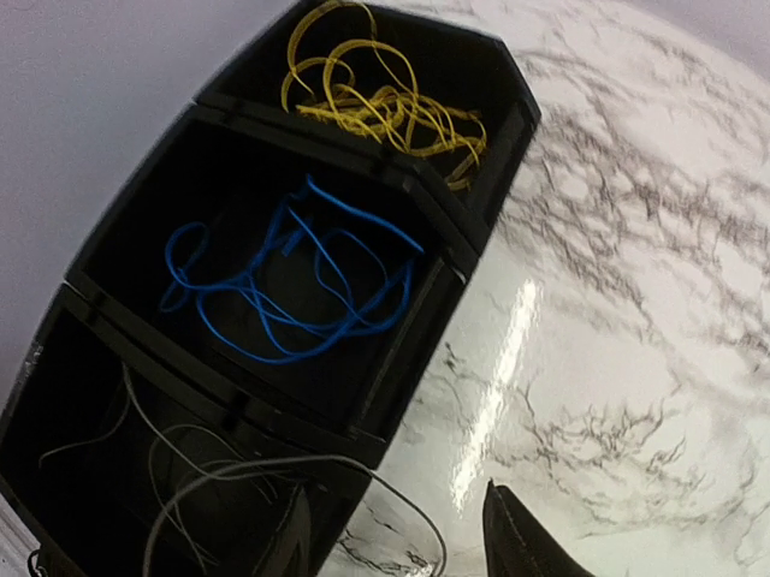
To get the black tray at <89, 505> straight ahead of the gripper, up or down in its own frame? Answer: down
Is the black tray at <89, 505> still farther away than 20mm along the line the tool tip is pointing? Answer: yes
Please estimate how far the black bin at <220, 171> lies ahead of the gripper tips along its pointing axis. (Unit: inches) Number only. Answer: 6.9
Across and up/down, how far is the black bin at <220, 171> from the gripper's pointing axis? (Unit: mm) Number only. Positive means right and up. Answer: (-107, 63)
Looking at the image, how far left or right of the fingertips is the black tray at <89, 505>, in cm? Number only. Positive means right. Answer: -17.9
